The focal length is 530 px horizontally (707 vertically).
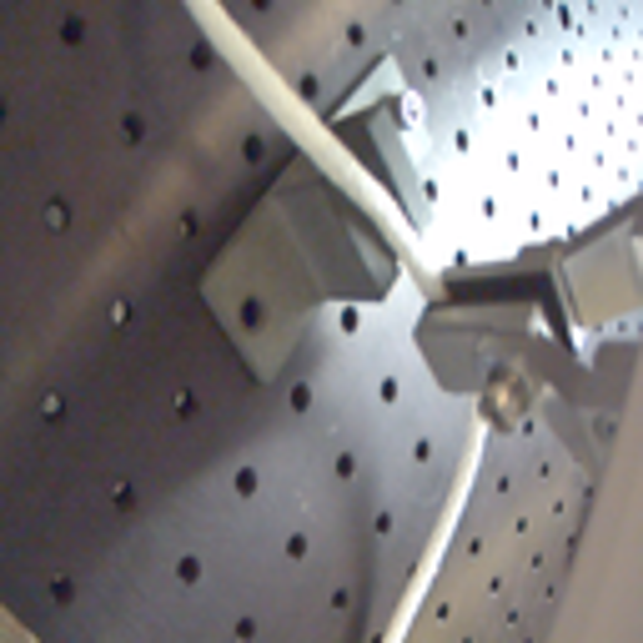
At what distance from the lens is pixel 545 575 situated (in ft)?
0.812

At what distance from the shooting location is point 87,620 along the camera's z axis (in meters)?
0.119

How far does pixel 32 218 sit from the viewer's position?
0.109m

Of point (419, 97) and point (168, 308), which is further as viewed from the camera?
point (419, 97)

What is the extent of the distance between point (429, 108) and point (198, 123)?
8.8cm

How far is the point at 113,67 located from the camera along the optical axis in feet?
0.386

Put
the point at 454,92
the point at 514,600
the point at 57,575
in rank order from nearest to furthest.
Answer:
the point at 57,575 < the point at 454,92 < the point at 514,600

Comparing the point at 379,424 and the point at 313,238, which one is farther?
the point at 379,424

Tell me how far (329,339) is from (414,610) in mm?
80

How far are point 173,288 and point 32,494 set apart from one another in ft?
0.173

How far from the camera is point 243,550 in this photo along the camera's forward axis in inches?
5.70

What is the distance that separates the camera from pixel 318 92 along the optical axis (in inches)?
6.06

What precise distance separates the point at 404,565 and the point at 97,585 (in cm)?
10.8

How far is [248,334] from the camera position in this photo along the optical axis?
0.140m

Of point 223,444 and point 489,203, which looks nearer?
point 223,444

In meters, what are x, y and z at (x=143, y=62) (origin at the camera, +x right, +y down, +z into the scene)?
(-0.046, -0.050, 0.122)

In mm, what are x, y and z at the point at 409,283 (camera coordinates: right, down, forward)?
(28, -11, 179)

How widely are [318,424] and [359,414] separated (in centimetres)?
1.6

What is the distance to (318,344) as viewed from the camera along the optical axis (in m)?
0.157

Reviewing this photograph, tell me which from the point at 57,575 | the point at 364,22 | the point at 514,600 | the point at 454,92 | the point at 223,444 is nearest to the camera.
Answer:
the point at 57,575

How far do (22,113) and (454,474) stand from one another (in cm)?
15.6

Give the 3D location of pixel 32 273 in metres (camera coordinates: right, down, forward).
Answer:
(-0.068, -0.009, 0.109)

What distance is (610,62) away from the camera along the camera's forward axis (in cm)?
27.6
